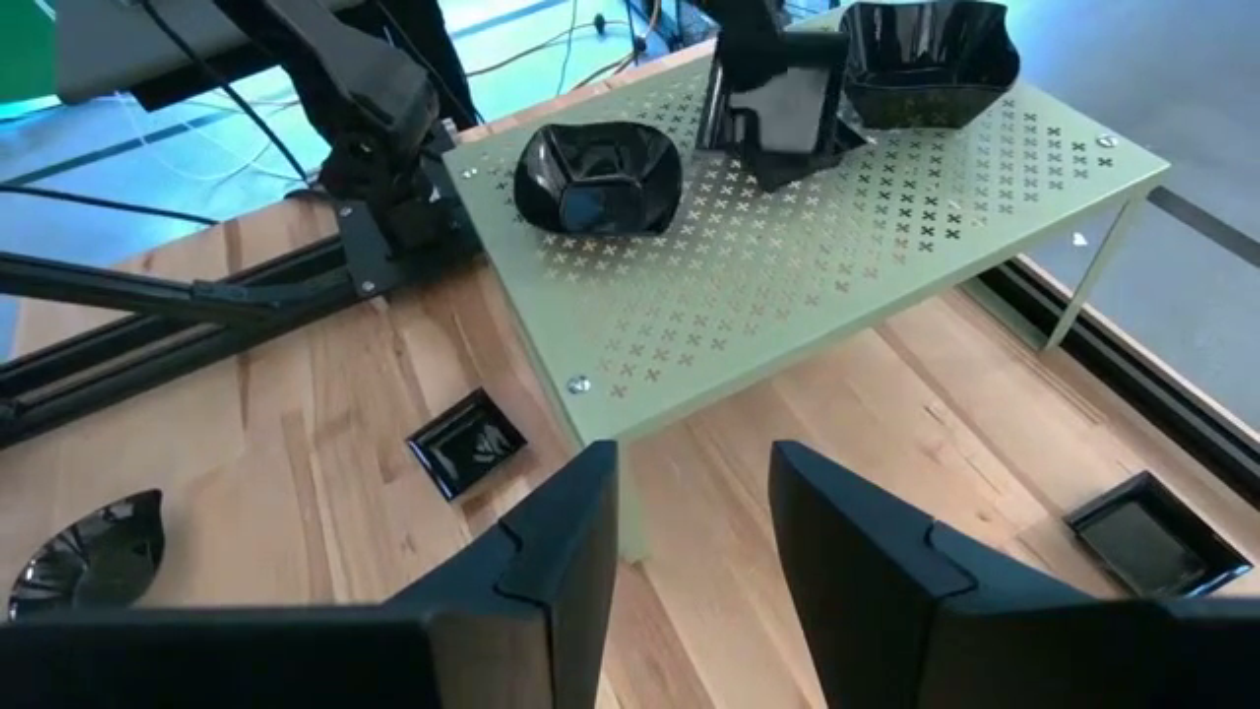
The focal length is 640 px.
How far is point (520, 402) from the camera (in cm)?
45.6
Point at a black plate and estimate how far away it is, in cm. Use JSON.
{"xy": [89, 570], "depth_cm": 39.0}
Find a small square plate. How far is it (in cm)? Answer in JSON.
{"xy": [469, 440], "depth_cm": 42.8}
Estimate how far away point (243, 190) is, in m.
2.135
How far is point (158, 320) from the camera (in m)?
0.521
